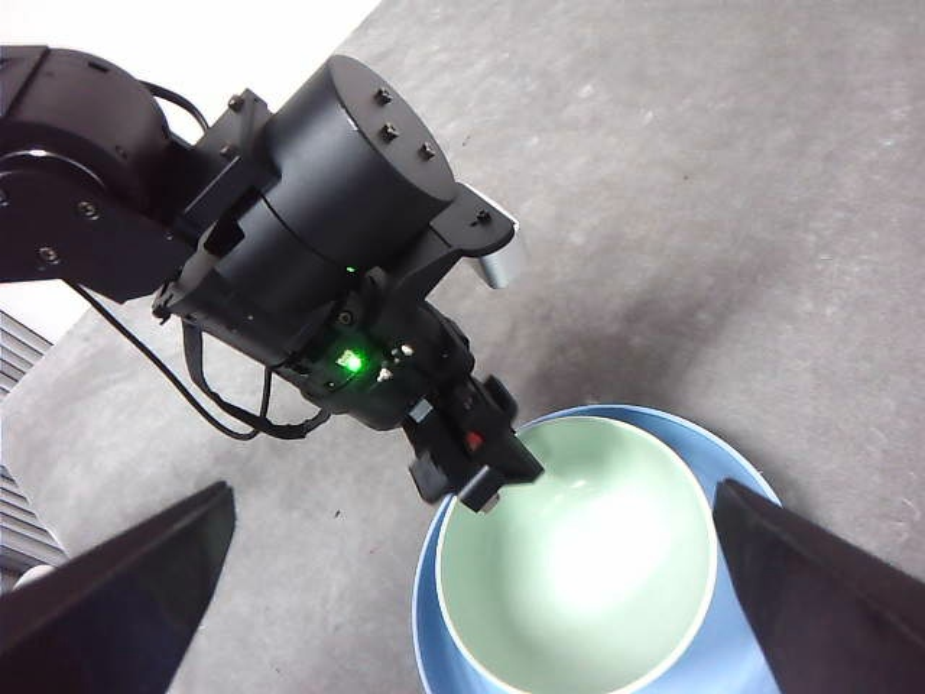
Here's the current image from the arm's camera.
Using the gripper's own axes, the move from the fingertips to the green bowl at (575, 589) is 54 mm to the right, 177 mm down and 175 mm forward.
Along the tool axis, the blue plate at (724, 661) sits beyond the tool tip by 128 mm.
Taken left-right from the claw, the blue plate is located 117 mm to the right.
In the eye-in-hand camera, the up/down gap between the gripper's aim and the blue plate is 177 mm down.
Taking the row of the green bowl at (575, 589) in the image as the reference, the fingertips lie above it.
